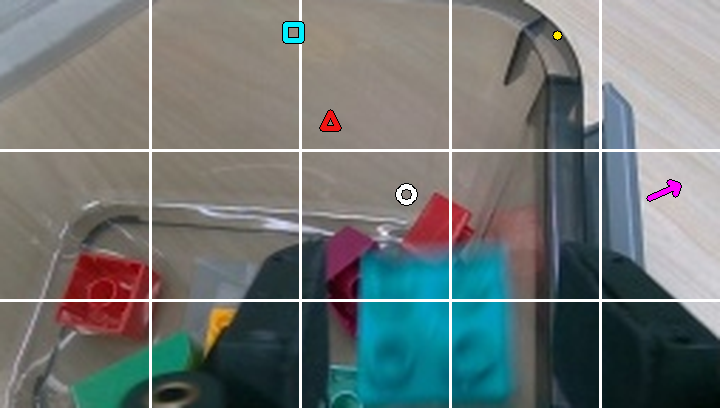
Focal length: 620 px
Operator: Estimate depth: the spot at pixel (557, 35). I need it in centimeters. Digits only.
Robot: 18.6
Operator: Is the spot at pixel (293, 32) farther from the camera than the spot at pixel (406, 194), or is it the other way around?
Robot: spot at pixel (406, 194)
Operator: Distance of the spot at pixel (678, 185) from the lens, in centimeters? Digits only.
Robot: 30.5
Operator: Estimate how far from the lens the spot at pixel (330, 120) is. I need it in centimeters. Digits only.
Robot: 25.4
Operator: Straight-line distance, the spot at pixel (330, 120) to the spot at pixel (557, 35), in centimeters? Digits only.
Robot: 10.0
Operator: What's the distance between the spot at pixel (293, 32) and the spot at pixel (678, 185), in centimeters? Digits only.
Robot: 21.1
